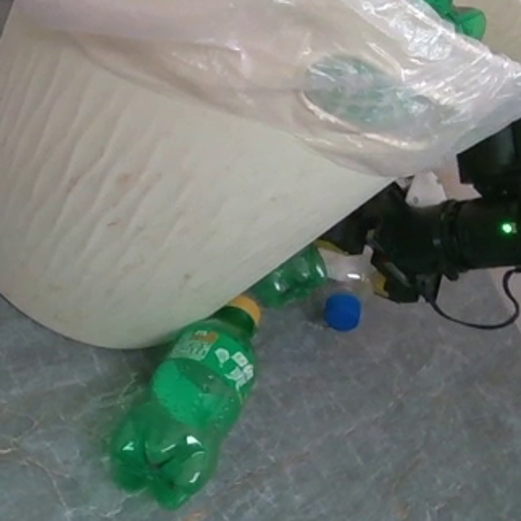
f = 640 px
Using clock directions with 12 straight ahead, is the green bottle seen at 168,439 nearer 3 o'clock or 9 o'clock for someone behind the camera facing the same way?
9 o'clock.

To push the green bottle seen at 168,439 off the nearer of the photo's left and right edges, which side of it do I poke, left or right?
Right.

